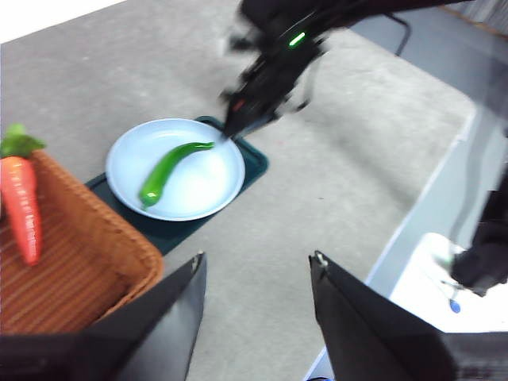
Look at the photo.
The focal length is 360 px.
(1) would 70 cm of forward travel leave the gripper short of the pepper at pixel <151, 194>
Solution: No.
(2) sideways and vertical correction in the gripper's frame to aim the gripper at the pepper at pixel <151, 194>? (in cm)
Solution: 15.3 cm to the left, 11.0 cm down.
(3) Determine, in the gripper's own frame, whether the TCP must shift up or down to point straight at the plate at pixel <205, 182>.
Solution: Down.
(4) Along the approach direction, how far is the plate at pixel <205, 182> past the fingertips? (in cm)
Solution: 42.1 cm.
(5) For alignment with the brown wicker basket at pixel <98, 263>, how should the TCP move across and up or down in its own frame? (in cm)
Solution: 20.3 cm to the left, 17.4 cm down.
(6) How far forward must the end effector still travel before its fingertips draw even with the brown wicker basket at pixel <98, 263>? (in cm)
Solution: 27.9 cm.
